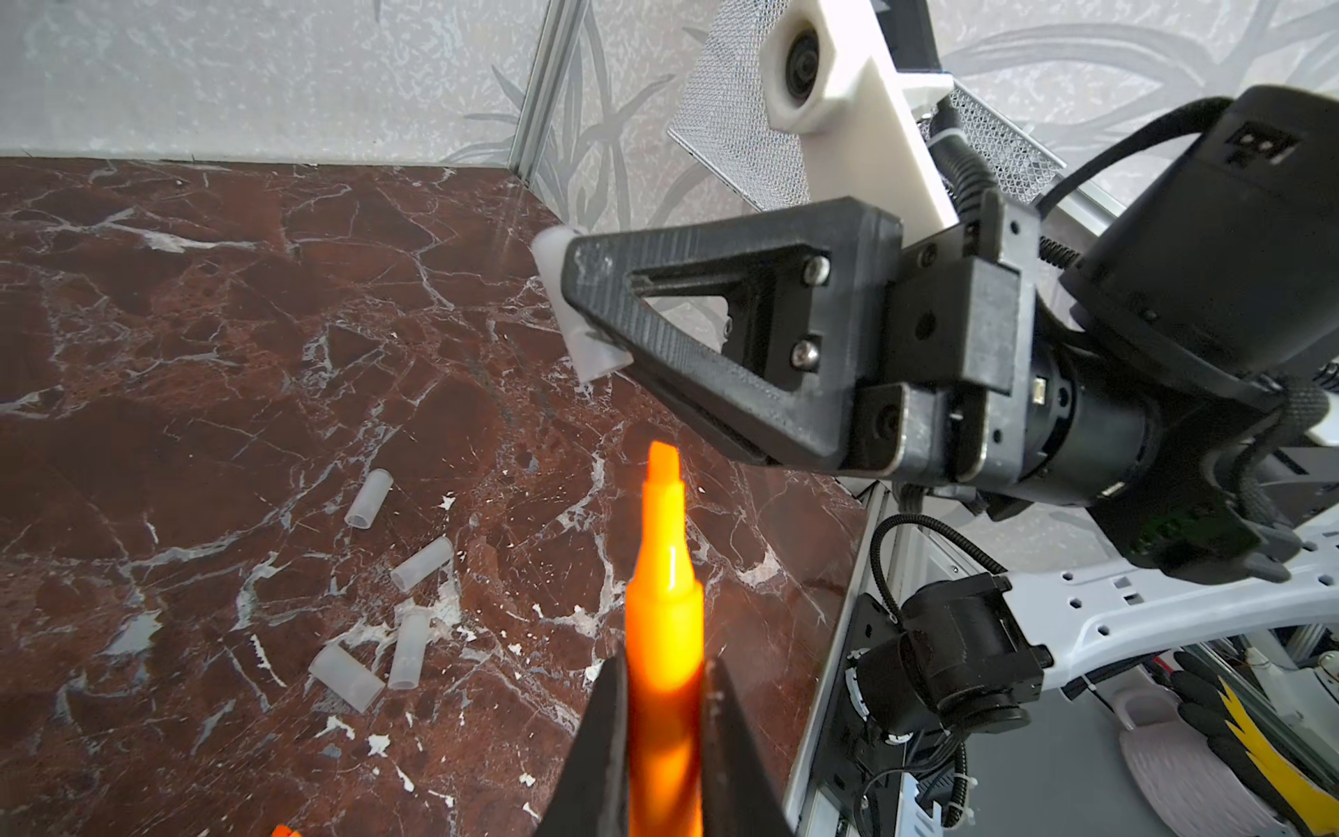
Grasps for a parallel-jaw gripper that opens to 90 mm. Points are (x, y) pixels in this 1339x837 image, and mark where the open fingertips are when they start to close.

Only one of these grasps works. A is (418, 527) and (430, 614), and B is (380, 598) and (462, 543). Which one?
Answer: B

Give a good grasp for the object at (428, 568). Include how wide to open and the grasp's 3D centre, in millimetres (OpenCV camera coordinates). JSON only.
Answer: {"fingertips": [[406, 544], [440, 592]], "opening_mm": 38, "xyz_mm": [-159, 93, 307]}

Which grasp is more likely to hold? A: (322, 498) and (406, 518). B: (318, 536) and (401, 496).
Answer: A

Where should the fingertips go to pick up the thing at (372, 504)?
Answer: [[339, 493], [399, 511]]

